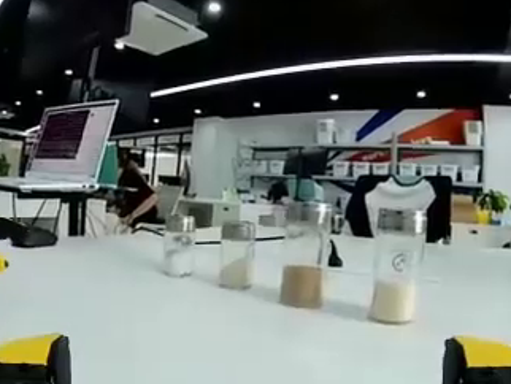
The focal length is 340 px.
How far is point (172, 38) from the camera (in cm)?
328.1
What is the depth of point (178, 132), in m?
5.652
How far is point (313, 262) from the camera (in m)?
0.368
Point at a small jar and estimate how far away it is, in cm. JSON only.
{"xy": [399, 227], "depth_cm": 31.7}
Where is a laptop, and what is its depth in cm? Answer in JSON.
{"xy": [75, 132], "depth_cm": 86.1}
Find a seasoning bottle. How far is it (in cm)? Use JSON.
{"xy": [308, 219], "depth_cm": 37.0}
